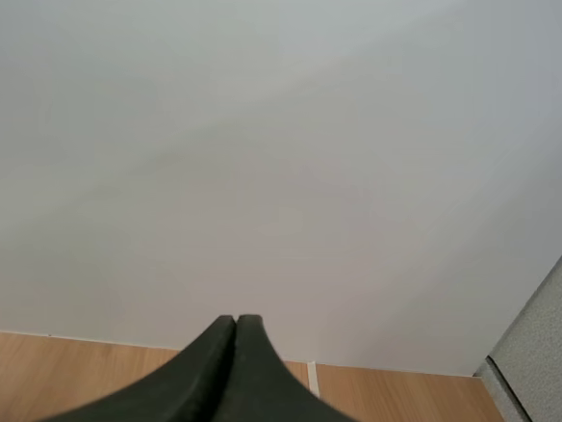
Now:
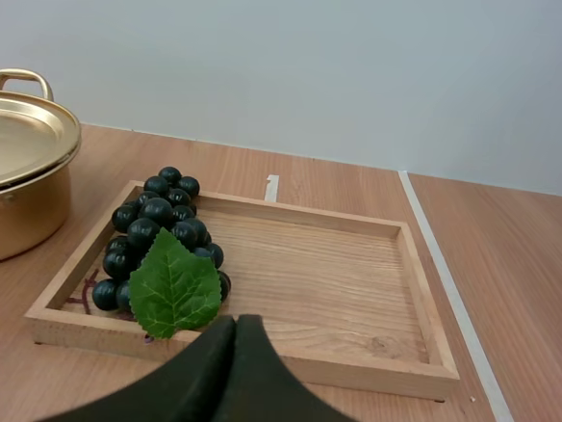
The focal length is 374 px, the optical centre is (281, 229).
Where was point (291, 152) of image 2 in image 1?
hidden
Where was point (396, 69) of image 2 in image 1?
[298, 294]
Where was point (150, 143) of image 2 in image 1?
[67, 354]
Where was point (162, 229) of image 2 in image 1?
out of view
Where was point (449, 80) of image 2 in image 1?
[344, 300]
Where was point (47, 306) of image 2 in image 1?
out of view
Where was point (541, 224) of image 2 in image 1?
[427, 419]
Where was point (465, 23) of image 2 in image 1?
[352, 265]
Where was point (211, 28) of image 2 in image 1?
[125, 266]
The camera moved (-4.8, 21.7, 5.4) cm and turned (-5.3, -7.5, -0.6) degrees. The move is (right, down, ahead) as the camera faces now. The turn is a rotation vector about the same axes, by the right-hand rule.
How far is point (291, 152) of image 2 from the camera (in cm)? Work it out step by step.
Same point in image 1: hidden, so can't triangulate
Depth ≈ 48.3 cm
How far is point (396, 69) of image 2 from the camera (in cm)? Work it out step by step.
Same point in image 1: (298, 294)
Lens distortion: small
Without the rotation = (298, 294) rotated by (5.3, 7.5, 0.6) degrees = (347, 260)
Disparity in y = 260 − 69 = 191 px
Pixels from centre = 260 − 229 = 31 px
Depth = (focal length × move down − pixels from centre × move ahead) ÷ disparity = (374 × 21.7 − 31 × 5.4) ÷ 191 = (8115.8 − 167.4) ÷ 191 = 7948.4 ÷ 191 = 41.6 cm
